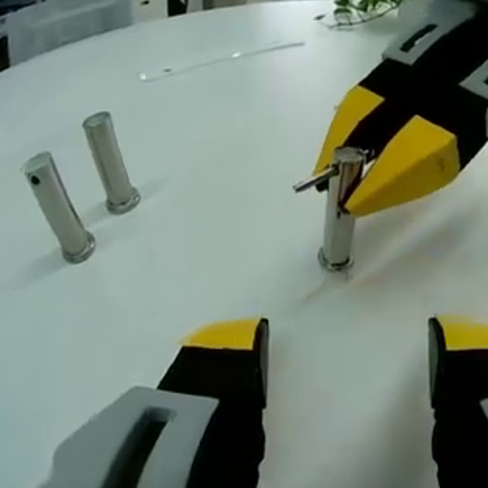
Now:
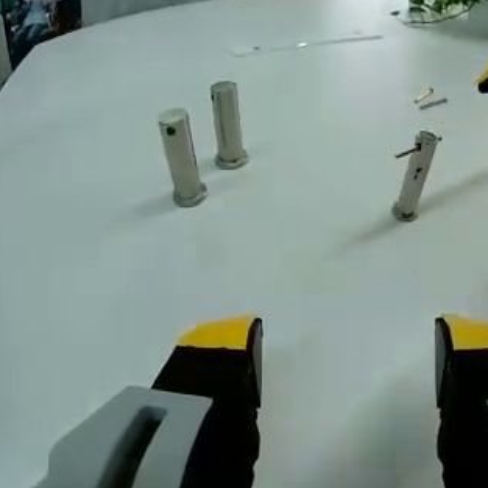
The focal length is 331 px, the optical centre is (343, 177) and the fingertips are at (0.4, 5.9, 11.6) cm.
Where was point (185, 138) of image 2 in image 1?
[54, 186]
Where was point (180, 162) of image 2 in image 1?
[56, 214]
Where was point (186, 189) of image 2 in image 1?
[71, 243]
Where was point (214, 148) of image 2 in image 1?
[102, 191]
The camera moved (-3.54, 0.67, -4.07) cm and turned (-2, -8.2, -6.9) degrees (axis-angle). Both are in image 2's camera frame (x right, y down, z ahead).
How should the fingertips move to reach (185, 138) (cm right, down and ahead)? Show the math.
Match in image 1: (54, 186)
Lens distortion: too large to triangulate
Depth ≈ 18.5 cm
Right of the camera ≈ -9.6 cm
Down from the camera ≈ -2.4 cm
From the fingertips = (right, down, depth) - fingertips = (-9.6, -2.4, 18.5) - (0.4, 5.9, 11.6) = (-10.0, -8.3, 6.9) cm
If I closed now, would that point be between the fingertips? no
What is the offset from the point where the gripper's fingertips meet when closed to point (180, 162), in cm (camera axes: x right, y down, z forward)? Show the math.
Match in image 1: (56, 214)
Lens distortion: too large to triangulate
Depth ≈ 19.1 cm
Right of the camera ≈ -10.3 cm
Down from the camera ≈ -0.9 cm
From the fingertips = (right, down, depth) - fingertips = (-10.3, -0.9, 19.1) - (0.4, 5.9, 11.6) = (-10.7, -6.8, 7.5) cm
If I closed now, would that point be between the fingertips? no
